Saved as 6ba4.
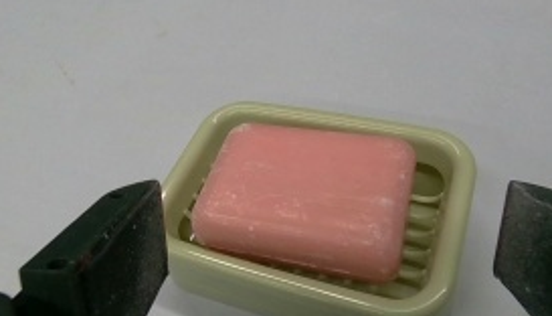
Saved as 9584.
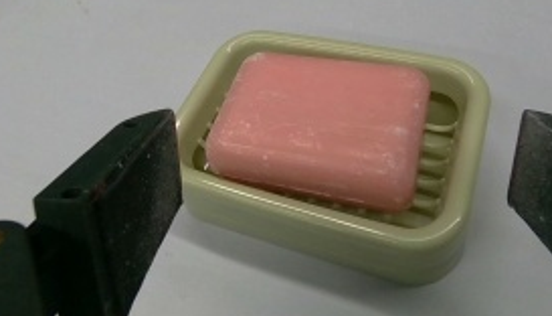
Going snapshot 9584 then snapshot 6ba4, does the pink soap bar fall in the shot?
yes

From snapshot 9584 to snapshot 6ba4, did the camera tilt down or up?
up

